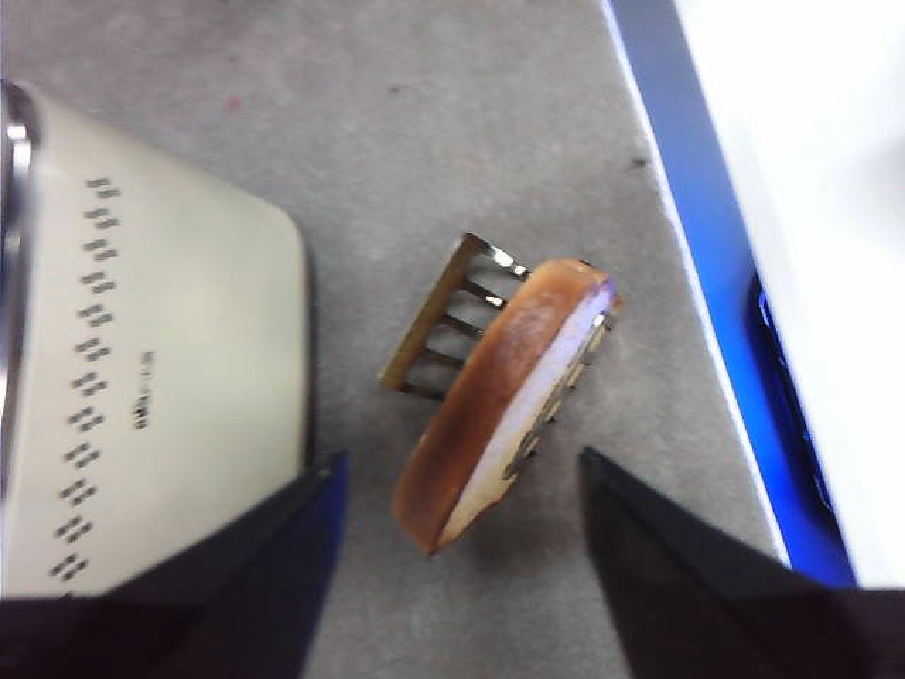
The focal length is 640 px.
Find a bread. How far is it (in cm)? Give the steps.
Position in the image: (532, 345)
Edge pixels: (417, 543), (583, 263)
Span in the image = √((583 - 417)² + (543 - 263)²) = 326 px
Physical span ≈ 10.0 cm
Distance = focal length × physical span / span in the image = 640 × 10.0 / 326 = 19.6 cm
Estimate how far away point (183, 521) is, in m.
0.282
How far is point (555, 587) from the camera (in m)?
0.307
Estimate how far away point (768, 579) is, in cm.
8.0
